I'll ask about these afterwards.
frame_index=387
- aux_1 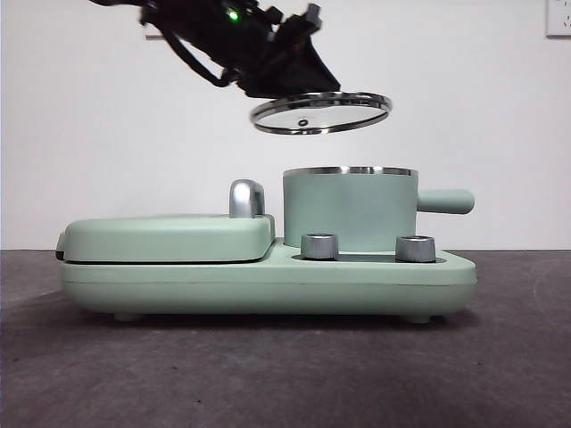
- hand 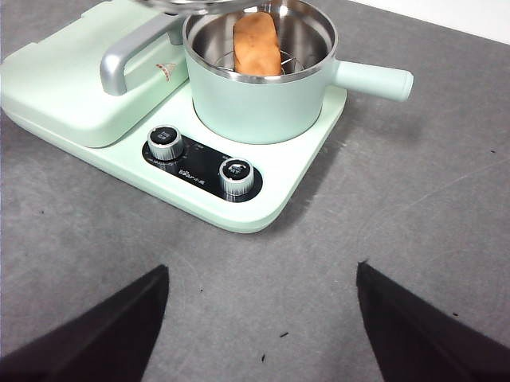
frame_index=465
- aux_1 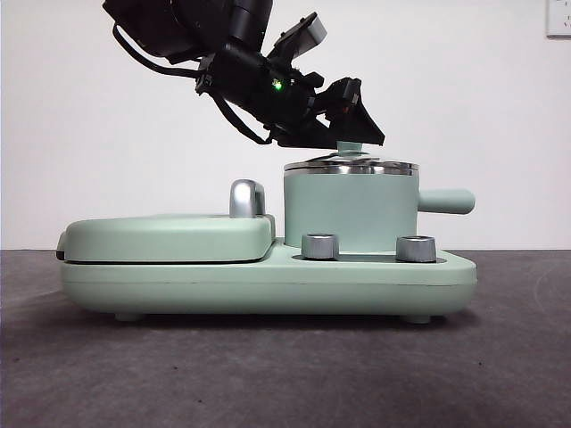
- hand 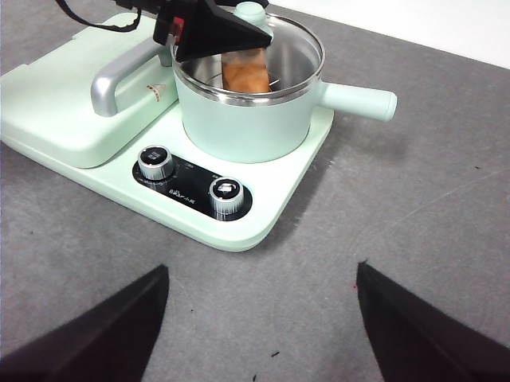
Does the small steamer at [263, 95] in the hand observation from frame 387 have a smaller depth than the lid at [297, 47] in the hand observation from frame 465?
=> yes
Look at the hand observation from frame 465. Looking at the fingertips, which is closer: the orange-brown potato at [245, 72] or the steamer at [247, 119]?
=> the steamer
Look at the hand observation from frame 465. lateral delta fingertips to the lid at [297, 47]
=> right: 4.1 cm
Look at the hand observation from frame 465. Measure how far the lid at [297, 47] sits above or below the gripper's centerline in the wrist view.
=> up: 7.5 cm
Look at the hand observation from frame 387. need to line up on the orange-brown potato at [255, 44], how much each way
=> left: 0.6 cm; up: 7.8 cm
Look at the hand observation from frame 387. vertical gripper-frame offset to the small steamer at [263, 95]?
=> up: 3.3 cm
